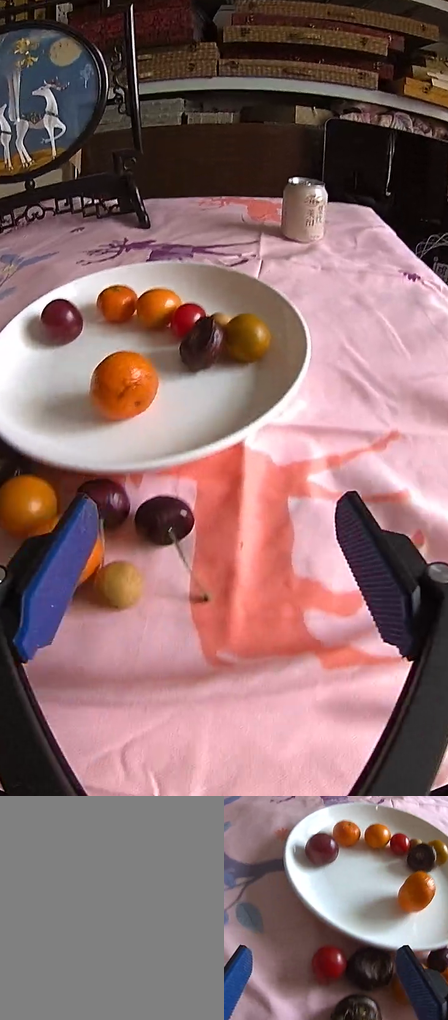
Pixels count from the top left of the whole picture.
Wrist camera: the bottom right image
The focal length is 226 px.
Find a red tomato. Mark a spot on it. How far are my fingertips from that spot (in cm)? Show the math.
Where the fingertips would meet: at (322, 946), depth ≈ 13.1 cm
Red tomato: at (328, 963), depth ≈ 17.9 cm
Ahead = object depth - fingertip depth = 17.9 - 13.1 = 4.8 cm
Right of the fingertips ≈ 0.5 cm
Down from the fingertips ≈ 2.8 cm
Total distance = sqrt(ahead^2 + right^2 + down^2) = sqrt(4.8^2 + 0.5^2 + 2.8^2) = 5.6 cm
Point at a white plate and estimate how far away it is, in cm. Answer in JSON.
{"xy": [360, 919], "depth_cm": 23.2}
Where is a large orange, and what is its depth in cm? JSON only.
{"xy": [416, 892], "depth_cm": 21.6}
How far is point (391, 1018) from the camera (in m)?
0.170
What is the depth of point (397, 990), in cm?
17.6
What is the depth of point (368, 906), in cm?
24.6
